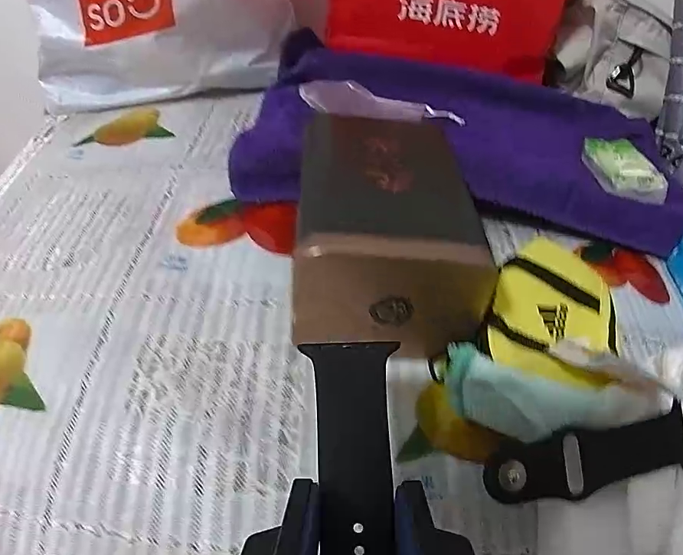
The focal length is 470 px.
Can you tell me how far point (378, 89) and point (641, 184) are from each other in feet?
0.82

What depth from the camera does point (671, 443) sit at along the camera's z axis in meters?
0.14

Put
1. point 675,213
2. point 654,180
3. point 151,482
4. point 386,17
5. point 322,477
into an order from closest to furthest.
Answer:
point 322,477 < point 151,482 < point 675,213 < point 654,180 < point 386,17

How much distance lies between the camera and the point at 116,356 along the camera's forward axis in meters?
0.20

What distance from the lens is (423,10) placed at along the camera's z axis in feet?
1.32

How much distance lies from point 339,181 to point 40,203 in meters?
0.23

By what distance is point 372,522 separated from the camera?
10.7 cm

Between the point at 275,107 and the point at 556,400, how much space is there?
0.869 feet

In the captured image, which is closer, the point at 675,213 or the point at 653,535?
the point at 653,535

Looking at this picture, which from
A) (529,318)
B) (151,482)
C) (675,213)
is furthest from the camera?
(675,213)

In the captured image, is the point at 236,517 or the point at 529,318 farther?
the point at 529,318

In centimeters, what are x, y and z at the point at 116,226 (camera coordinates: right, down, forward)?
(-13.9, -3.7, 27.2)

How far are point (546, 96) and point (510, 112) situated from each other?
0.05 m

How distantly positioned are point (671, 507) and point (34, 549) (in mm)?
252

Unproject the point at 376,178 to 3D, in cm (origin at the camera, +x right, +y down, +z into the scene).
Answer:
(1.5, -4.4, 20.7)

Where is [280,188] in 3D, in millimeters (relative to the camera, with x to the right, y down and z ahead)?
(-37, -55, 283)

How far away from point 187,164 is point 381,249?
8.17 inches

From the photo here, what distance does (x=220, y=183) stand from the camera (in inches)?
12.07

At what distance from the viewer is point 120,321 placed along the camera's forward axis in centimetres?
21.8

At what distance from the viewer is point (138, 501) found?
15.4cm

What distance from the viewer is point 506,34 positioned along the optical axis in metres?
0.41

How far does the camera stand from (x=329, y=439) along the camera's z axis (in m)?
0.12

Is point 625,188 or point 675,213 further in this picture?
point 625,188
